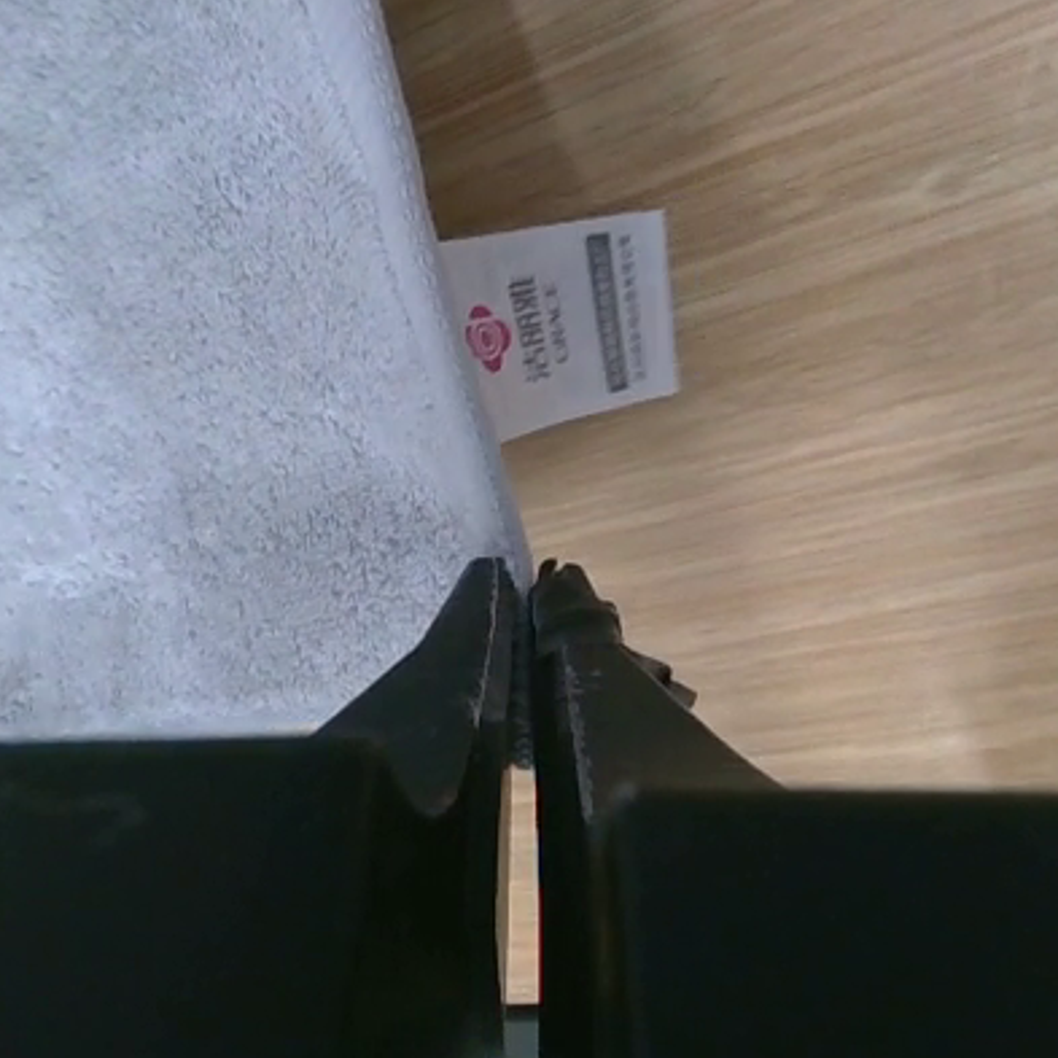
### What would you say the width of the white barcode label is? Roughly is fine. Tell me briefly.
The white barcode label: about 4 cm.

### Which is the more distant of the towel and the white barcode label? Answer in a sentence.
The towel is deeper.

### How far does the white barcode label at (563,310) sit from the towel at (87,432)? Roughly is fine. Tell me briefly.
Best guess: 10 cm.

